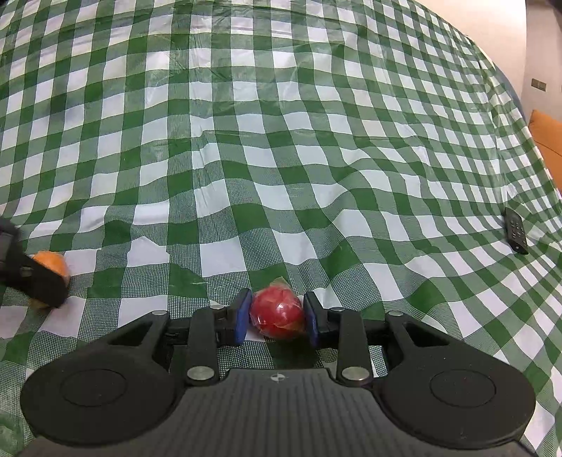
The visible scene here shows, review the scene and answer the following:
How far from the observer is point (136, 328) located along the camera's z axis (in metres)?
0.077

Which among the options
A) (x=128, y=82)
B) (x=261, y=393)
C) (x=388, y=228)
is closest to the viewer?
(x=261, y=393)

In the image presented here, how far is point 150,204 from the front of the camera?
20.7 centimetres

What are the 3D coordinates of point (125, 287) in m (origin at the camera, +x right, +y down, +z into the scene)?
(-0.093, 0.032, 0.139)

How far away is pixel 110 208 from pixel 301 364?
0.659ft

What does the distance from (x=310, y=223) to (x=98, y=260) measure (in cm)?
16.8

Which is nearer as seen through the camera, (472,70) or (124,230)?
(124,230)

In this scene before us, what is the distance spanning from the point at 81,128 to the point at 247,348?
33.1cm

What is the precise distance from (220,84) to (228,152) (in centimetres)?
11.4

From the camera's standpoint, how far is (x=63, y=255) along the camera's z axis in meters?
0.150

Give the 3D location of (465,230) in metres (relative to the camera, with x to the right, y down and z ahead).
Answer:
(0.239, -0.006, 0.274)

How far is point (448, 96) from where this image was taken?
40.3cm

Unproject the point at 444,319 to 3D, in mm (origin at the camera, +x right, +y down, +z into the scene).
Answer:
(119, 60, 154)

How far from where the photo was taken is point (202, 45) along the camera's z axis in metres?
0.283

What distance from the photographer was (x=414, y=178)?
0.301m

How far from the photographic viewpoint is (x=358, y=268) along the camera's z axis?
0.609 ft

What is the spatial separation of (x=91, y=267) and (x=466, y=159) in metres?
0.539

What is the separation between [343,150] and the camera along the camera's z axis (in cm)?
31.5

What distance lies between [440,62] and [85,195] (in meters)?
0.689

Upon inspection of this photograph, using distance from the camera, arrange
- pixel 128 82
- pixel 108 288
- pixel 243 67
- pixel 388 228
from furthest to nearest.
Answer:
1. pixel 243 67
2. pixel 128 82
3. pixel 388 228
4. pixel 108 288

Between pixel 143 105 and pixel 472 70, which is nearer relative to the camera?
pixel 143 105

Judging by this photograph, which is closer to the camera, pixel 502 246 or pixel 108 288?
pixel 108 288

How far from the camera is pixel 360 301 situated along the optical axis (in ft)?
0.529
